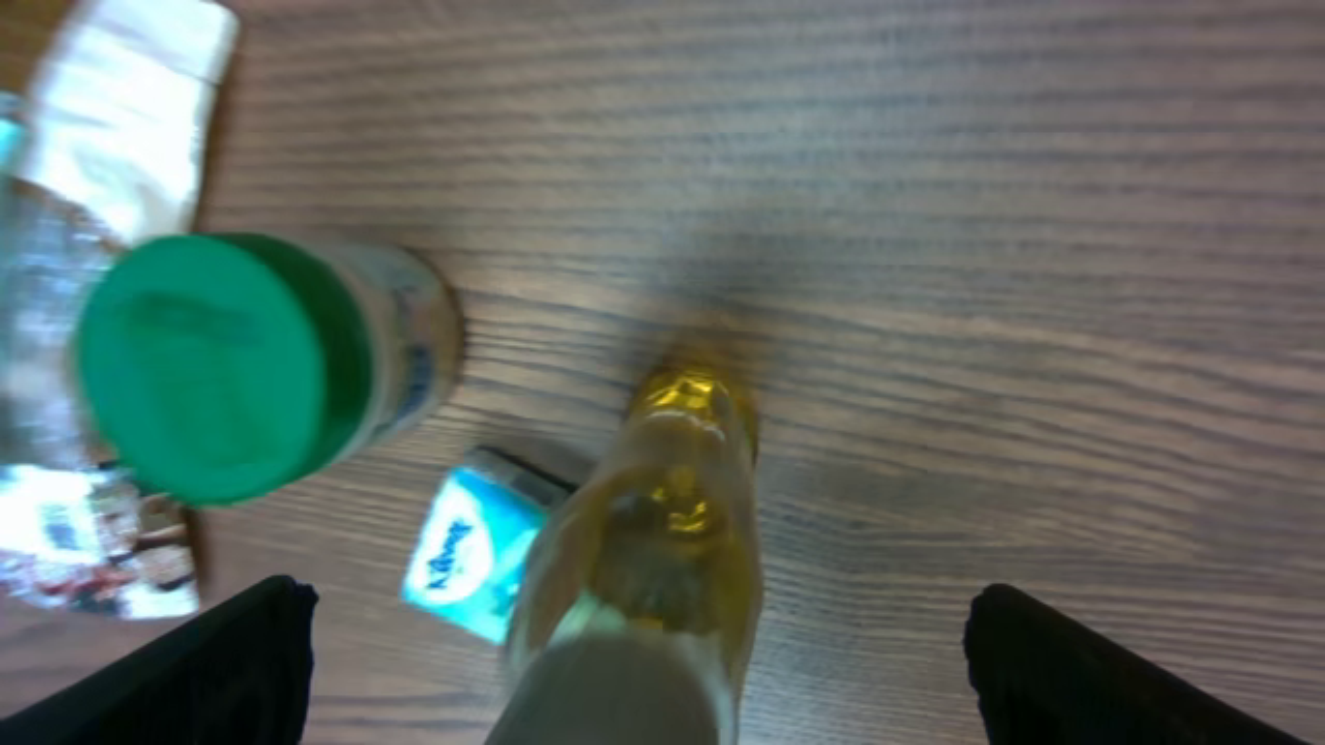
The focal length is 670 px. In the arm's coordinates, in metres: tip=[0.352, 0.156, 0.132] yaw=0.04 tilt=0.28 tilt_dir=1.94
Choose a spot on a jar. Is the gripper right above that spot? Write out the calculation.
Jar: pixel (270, 348)
Spot straight below the gripper: (655, 615)
Offset right in the picture ≈ -0.096 m
Offset up in the picture ≈ 0.029 m
Picture right, in the arm's axes = (cos(yaw), sin(yaw)) = (cos(0.04), sin(0.04)) = (0.999, 0.040)
Picture up, in the arm's axes = (-sin(yaw), cos(yaw)) = (-0.040, 0.999)
Move = offset right * picture right + offset up * picture up = -0.096 * (0.999, 0.040) + 0.029 * (-0.040, 0.999) = (-0.097, 0.025) m
Target = tip + move = (0.352, 0.156) + (-0.097, 0.025) = (0.255, 0.181) m
Length of the move = sqrt((-0.097)^2 + 0.025^2) = 0.100 m
Lined up (within 0.02 m)? 0.100 >= 0.02, so no
